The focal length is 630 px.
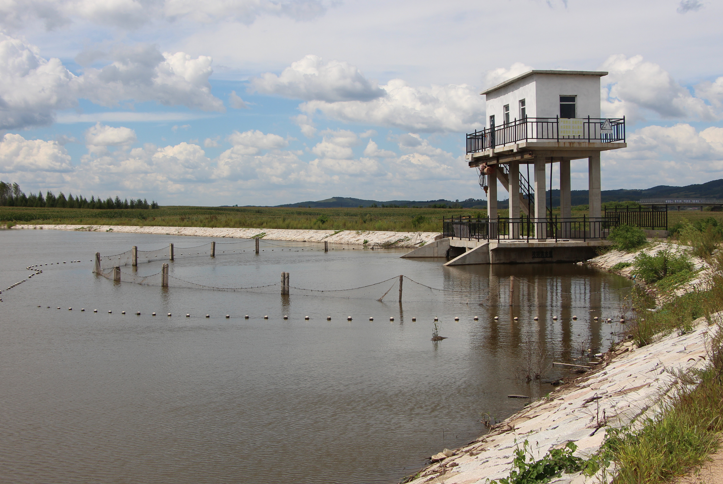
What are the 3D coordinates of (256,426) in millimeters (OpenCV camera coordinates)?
(-1537, 2705, 9251)

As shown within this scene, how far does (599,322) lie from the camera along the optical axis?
16478 mm

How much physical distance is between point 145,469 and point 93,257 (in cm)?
3884

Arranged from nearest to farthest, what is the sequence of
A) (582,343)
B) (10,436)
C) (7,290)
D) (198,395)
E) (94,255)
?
(10,436), (198,395), (582,343), (7,290), (94,255)

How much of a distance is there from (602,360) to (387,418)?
195 inches

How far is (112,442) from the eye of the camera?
344 inches

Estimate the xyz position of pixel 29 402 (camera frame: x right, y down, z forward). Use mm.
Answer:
(-5664, 2733, 10695)

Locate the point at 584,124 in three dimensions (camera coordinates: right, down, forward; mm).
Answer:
(10457, -5519, 30028)

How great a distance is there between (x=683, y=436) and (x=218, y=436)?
19.8 ft

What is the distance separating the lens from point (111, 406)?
10375mm

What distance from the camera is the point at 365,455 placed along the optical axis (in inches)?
318

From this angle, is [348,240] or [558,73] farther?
[348,240]

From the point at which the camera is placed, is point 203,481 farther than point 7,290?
No

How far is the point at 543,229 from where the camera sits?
102ft

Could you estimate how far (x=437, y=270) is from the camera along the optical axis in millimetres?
30983

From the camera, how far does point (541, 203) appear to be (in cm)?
3072

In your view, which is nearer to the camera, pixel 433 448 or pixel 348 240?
pixel 433 448

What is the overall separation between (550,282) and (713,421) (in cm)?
1984

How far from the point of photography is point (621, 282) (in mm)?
24183

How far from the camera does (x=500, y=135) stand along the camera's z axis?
32.9 meters

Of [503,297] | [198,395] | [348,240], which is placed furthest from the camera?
[348,240]

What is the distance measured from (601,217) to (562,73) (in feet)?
24.7

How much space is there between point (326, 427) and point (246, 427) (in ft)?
3.81
